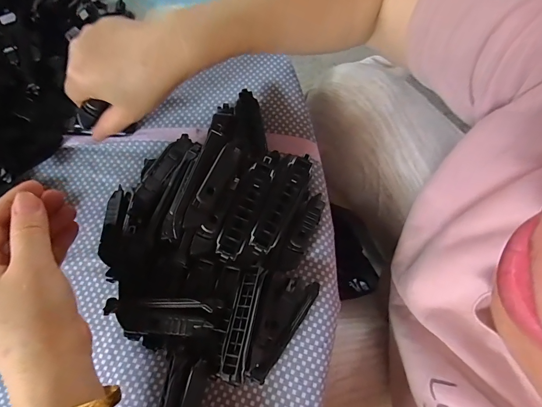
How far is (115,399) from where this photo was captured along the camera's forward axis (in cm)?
18.6

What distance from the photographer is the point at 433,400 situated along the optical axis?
9.36 inches

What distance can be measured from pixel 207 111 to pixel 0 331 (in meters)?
0.234

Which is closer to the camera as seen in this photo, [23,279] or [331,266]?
[23,279]

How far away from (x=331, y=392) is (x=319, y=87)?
0.317 metres

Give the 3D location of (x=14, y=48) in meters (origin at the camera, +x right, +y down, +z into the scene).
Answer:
(-0.236, -0.143, 0.292)

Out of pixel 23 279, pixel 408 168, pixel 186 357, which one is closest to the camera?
pixel 23 279

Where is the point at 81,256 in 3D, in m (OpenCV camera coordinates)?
(-0.158, 0.044, 0.268)

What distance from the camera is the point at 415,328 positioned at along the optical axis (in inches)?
11.47

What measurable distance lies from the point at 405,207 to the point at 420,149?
0.078 metres

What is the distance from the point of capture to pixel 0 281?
0.547 feet

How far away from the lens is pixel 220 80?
0.332 meters

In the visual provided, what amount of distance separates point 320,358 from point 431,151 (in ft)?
0.871

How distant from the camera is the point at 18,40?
294 millimetres

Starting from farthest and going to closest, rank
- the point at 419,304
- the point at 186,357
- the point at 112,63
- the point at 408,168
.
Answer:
1. the point at 408,168
2. the point at 419,304
3. the point at 112,63
4. the point at 186,357

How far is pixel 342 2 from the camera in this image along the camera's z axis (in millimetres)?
282

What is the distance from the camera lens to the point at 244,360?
0.207m

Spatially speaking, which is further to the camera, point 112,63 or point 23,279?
point 112,63

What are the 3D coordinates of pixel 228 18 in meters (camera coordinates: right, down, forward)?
(-0.033, -0.140, 0.250)

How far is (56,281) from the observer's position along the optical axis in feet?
0.595

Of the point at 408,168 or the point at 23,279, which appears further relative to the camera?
the point at 408,168

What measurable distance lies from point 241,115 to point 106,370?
8.99 inches

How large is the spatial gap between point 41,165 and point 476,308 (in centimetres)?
36.7
